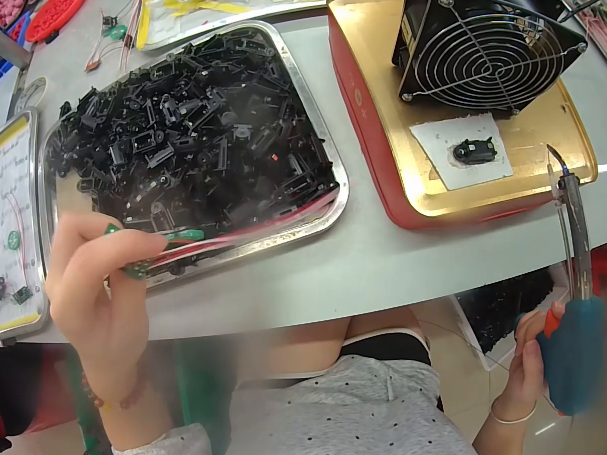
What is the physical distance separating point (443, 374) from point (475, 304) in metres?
0.278

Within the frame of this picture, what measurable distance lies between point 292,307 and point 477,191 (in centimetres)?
18.8

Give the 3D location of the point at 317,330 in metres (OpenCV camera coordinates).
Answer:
(0.023, 0.154, 0.446)

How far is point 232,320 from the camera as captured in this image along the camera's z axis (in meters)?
0.275

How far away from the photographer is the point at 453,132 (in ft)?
0.711

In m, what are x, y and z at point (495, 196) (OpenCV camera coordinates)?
(0.154, -0.027, 0.211)

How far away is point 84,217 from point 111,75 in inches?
13.39

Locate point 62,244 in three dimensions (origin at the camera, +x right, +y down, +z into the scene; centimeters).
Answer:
(-11.9, 0.6, 11.9)

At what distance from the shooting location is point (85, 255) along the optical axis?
10.9cm

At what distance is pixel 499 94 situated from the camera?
7.42 inches

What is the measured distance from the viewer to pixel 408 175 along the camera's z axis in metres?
0.215

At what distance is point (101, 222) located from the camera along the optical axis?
124 millimetres

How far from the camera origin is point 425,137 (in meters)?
0.218

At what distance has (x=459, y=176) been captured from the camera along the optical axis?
0.212 meters

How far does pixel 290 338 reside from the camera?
17.33 inches

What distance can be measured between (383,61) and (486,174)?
123 millimetres

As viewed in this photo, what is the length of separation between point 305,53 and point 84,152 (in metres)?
0.264

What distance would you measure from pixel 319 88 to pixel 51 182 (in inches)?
14.16
